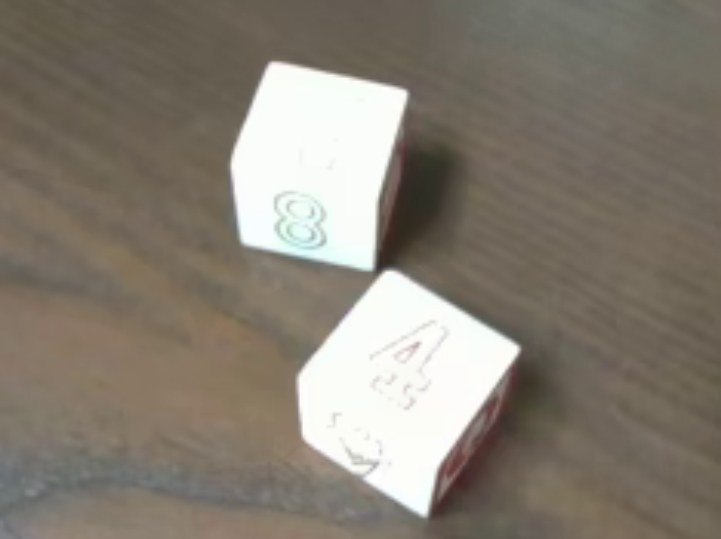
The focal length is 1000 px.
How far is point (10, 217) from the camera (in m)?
0.217
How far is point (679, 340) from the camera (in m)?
0.225
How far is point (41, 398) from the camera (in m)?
0.197
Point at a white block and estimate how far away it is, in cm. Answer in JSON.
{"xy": [315, 161], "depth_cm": 19.6}
